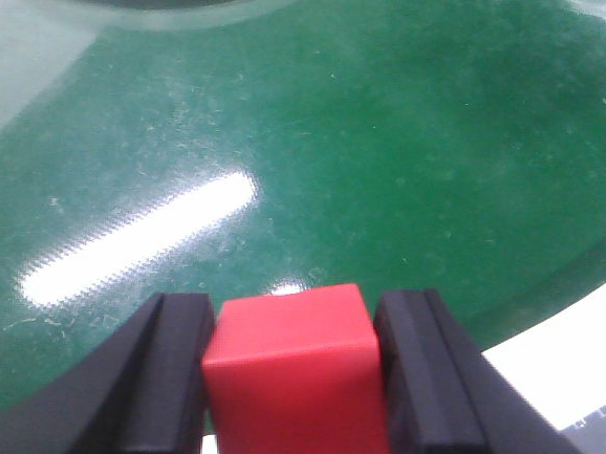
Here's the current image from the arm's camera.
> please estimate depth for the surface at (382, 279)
Depth: 42 cm.
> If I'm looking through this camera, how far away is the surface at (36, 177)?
It's 47 cm away.
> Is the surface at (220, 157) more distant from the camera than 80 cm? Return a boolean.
false
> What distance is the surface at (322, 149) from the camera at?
It's roughly 49 cm from the lens.
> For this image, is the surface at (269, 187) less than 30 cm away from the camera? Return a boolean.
false
